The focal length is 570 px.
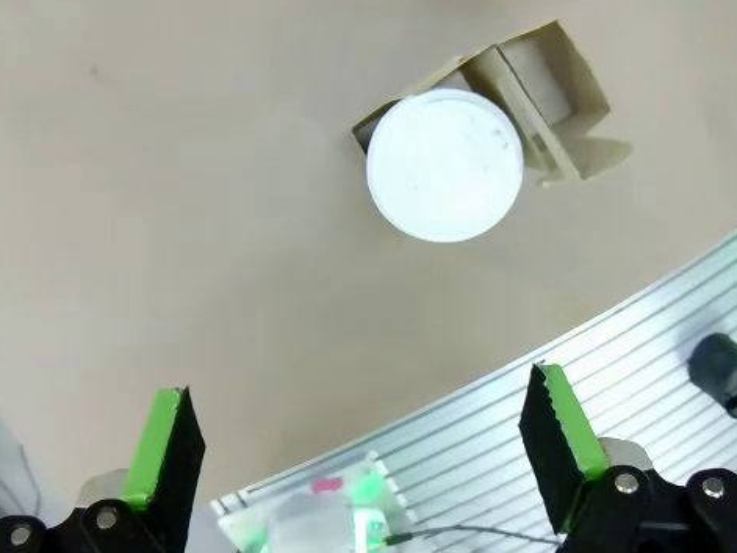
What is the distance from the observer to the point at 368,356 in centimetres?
52.4

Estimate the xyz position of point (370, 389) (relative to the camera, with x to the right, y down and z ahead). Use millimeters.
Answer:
(2, 107, 531)

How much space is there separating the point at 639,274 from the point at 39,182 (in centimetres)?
58.9

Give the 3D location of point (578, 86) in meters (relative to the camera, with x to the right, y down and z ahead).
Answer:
(0.187, -0.165, 0.460)

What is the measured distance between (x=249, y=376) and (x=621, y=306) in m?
0.388

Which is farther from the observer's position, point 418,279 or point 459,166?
point 418,279

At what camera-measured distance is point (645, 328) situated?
587 mm

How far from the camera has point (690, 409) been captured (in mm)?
613

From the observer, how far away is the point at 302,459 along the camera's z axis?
54.9 cm

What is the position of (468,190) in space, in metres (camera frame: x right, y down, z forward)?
(0.058, -0.049, 0.321)

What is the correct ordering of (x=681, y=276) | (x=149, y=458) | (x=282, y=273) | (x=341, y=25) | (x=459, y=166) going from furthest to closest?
(x=681, y=276)
(x=282, y=273)
(x=341, y=25)
(x=459, y=166)
(x=149, y=458)

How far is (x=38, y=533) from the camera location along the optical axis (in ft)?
0.273

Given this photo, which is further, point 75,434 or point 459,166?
point 75,434

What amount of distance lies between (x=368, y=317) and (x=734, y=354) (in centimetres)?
42.3

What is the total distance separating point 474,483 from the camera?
665 mm

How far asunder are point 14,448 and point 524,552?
154.9 cm

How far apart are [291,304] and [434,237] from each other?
0.220 m

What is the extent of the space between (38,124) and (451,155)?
0.397 m

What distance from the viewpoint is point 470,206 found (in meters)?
0.322

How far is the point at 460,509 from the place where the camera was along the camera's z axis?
675mm

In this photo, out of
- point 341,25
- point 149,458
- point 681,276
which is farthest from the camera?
point 681,276

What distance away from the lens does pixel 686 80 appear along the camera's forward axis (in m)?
0.473

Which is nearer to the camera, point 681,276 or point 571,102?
point 571,102
